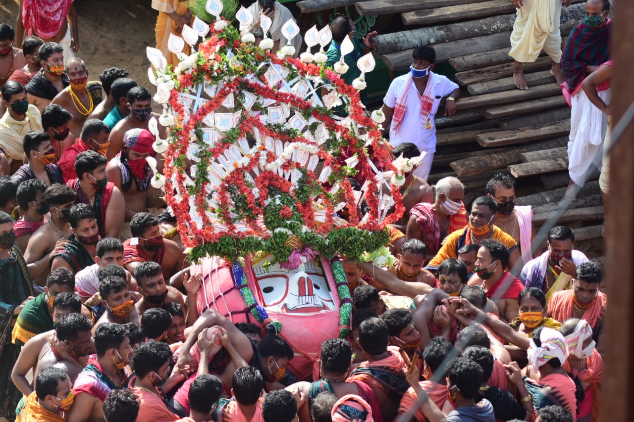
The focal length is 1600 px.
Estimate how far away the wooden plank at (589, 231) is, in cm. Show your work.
Edges: (574, 234), (601, 230)
True size ≈ 31.2 cm
Size in pixels = sqrt((601 - 574)^2 + (234 - 230)^2) = 27 px
Distance = focal length * true size / size in pixels = 1600 * 31.2 / 27 = 1848.9 cm
